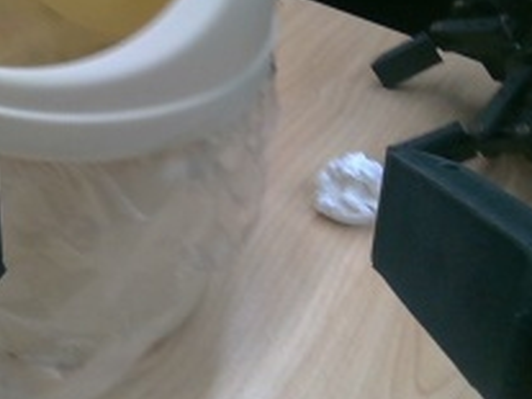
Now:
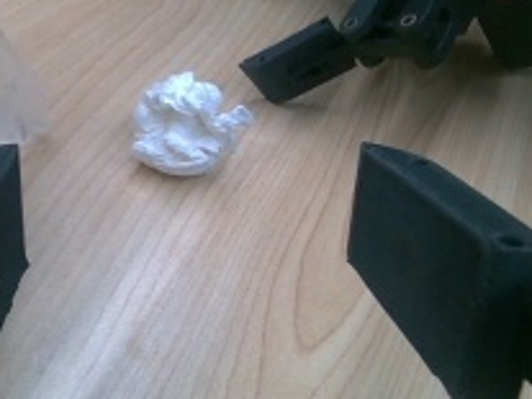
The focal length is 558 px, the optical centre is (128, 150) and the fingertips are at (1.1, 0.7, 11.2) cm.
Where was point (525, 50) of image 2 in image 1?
out of view
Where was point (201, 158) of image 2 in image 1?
[367, 212]
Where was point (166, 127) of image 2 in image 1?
[342, 188]
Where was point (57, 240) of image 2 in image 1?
[268, 260]
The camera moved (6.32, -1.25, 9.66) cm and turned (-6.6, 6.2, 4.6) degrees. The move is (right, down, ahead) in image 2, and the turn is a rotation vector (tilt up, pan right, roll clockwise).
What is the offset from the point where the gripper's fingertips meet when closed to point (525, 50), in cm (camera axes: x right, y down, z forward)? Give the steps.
In image 1: out of view, so can't triangulate
Estimated depth ≈ 25.1 cm
Right of the camera ≈ 18.1 cm
Down from the camera ≈ -4.6 cm
From the fingertips = (right, down, depth) - fingertips = (18.1, -4.6, 25.1) - (1.1, 0.7, 11.2) = (17.0, -5.3, 13.9) cm
If I closed now, would that point be between the fingertips? no
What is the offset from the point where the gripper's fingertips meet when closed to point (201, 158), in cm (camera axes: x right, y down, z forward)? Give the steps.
In image 1: (367, 212)
Lens distortion: small
With the camera's turn undone = (367, 212) rotated by (6.6, -6.2, -4.6) degrees = (299, 130)
Shift in x = 299 - 201 = 98 px
Pixels from centre = 299 - 128 = 171 px
Depth = (focal length * move right - pixels from centre * move ahead) / shift = (558 * 6.32 - 171 * 9.66) / 98 = (3526.56 - 1651.86) / 98 = 1874.7 / 98 = 19.1 cm
Right of the camera = (x - centre x) * depth / focal length = (201 - 128) * 19.1 / 558 = 2.5 cm
Down from the camera = (y - centre y) * depth / focal length = (158 - 150) * 19.1 / 558 = 0.3 cm
From the fingertips = (right, down, depth) - fingertips = (2.5, 0.3, 19.1) - (1.1, 0.7, 11.2) = (1.4, -0.4, 7.9) cm
If I closed now, would that point be between the fingertips? no
